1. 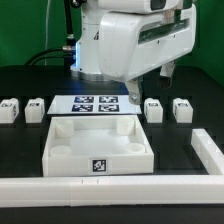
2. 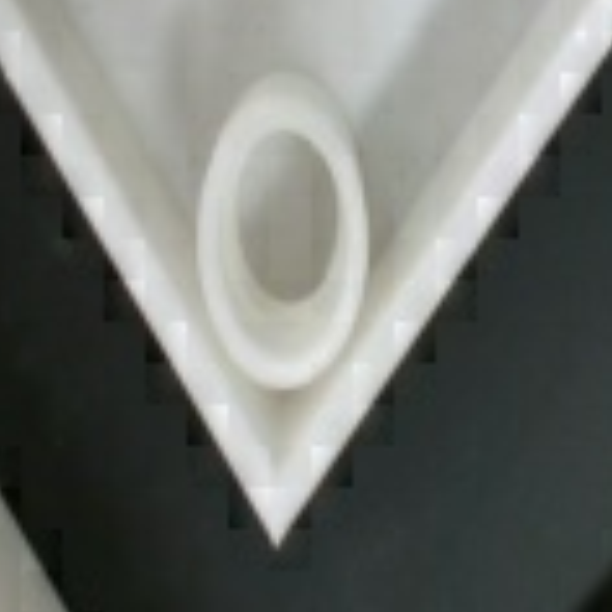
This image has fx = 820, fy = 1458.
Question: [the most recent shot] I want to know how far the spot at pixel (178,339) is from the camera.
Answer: Somewhere near 6 inches.

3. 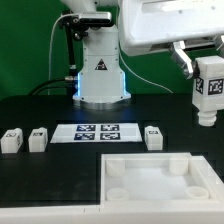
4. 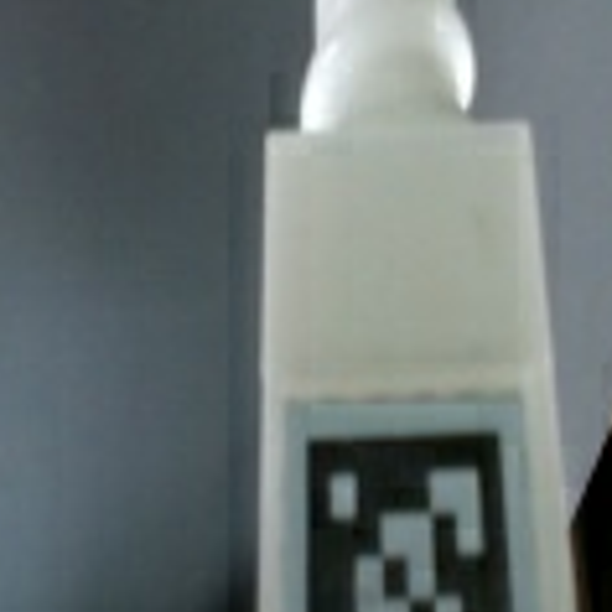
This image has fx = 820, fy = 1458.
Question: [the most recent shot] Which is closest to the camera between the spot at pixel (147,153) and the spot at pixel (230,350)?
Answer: The spot at pixel (147,153) is closer.

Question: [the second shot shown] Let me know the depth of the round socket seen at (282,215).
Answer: The depth is 7 inches.

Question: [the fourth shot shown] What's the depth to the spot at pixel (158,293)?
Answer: I'd say 13 inches.

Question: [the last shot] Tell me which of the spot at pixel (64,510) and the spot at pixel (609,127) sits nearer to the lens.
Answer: The spot at pixel (609,127) is closest.

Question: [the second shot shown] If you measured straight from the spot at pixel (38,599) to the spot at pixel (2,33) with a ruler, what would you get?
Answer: approx 3 inches

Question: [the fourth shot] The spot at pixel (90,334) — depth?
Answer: 14 inches from the camera.

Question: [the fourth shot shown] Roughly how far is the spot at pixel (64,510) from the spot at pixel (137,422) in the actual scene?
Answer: It's about 2 inches.

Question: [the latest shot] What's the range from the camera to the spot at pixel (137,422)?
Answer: About 15 inches.

